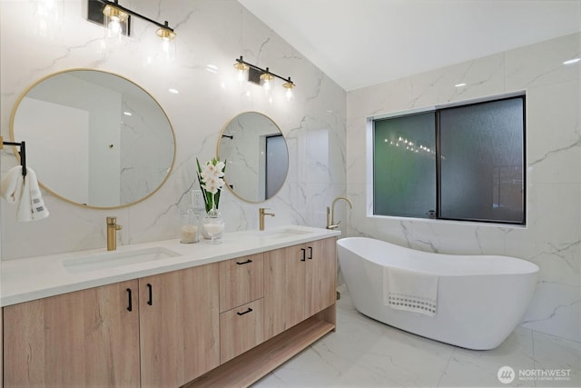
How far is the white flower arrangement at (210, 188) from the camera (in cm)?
185.6
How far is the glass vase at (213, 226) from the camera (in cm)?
187.8
